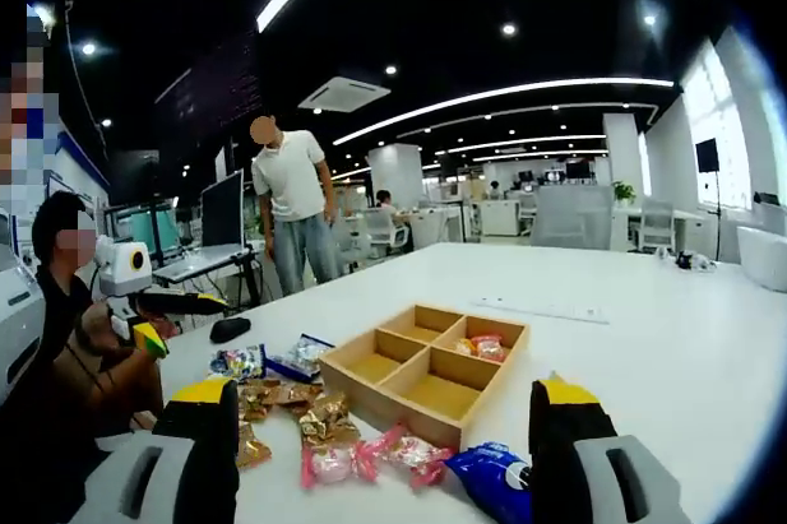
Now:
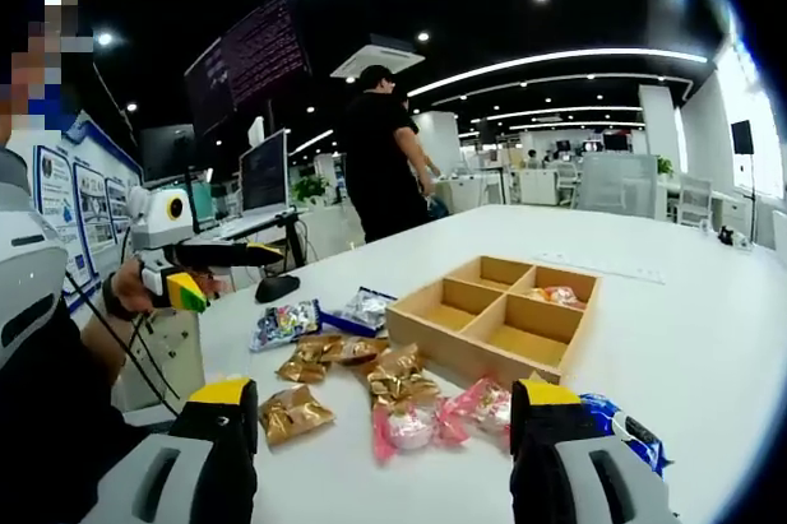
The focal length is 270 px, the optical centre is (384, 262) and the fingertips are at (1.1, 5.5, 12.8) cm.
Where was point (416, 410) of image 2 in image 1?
[335, 451]
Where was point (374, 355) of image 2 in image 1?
[306, 400]
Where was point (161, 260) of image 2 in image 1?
[127, 309]
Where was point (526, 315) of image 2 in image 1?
[448, 366]
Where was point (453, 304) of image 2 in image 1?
[385, 353]
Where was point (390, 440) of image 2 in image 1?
[314, 474]
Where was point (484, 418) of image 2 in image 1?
[393, 460]
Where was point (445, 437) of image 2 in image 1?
[359, 475]
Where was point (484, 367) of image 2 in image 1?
[398, 416]
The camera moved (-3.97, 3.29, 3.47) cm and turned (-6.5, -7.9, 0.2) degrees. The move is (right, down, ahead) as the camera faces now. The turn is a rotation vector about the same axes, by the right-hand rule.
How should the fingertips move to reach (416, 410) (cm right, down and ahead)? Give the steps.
Same point in image 1: (335, 451)
Lens distortion: too large to triangulate
Estimated depth ≈ 18.7 cm
Right of the camera ≈ 2.5 cm
Down from the camera ≈ 11.6 cm
From the fingertips = (right, down, depth) − fingertips = (2.5, 11.6, 18.7) − (1.1, 5.5, 12.8) = (1.4, 6.1, 5.9) cm
Between the fingers? no
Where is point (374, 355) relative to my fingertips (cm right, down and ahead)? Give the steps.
Same point in image 1: (306, 400)
Lens distortion: too large to triangulate
Estimated depth ≈ 26.4 cm
Right of the camera ≈ -1.0 cm
Down from the camera ≈ 9.5 cm
From the fingertips = (right, down, depth) − fingertips = (-1.0, 9.5, 26.4) − (1.1, 5.5, 12.8) = (-2.1, 4.0, 13.6) cm
Between the fingers? no
